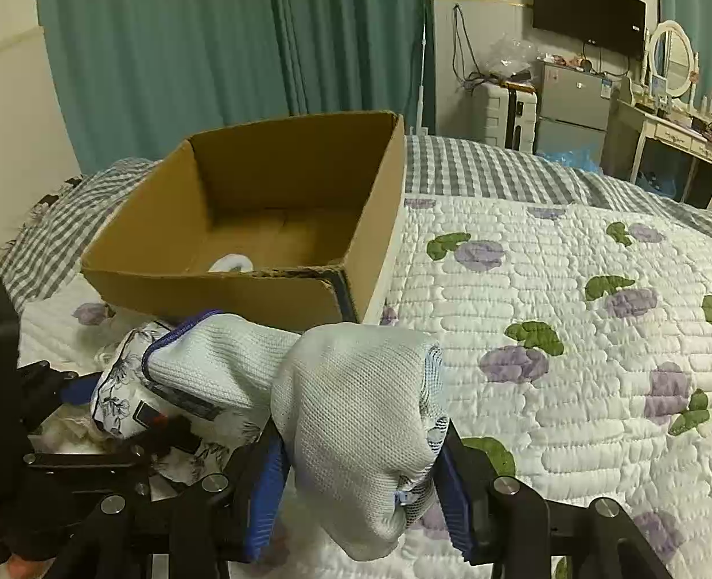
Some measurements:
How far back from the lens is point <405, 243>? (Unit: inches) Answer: ~12.6 in.
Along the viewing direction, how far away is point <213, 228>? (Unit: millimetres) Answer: ~364 mm.
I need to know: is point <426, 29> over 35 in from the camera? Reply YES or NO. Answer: YES.
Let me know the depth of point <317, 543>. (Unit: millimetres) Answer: ~145 mm.
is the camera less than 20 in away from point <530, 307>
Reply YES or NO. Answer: YES.
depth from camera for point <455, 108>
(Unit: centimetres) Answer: ~182.3 cm.
